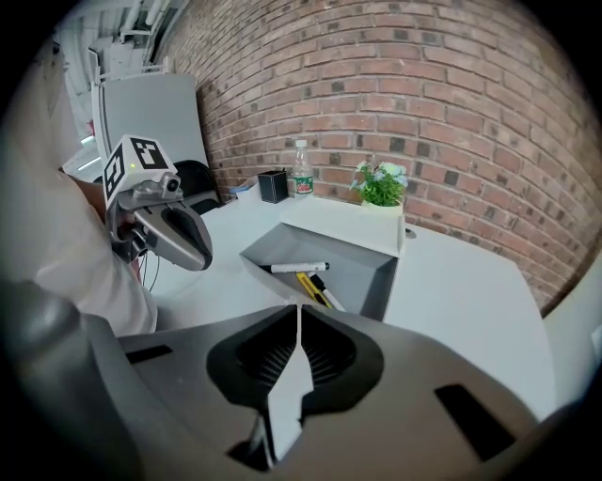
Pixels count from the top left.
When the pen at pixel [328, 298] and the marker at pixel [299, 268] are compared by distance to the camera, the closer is the pen.
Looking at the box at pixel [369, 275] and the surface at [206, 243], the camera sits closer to the surface at [206, 243].
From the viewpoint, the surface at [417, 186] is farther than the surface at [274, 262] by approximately fifty-four millimetres.
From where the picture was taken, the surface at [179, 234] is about one hundred thirty-four millimetres away.
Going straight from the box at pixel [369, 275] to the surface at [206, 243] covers two hundred sixty-six millimetres.
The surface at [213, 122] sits five hundred eighty-seven millimetres from the camera.
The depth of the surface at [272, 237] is two hundred ninety-one millimetres.
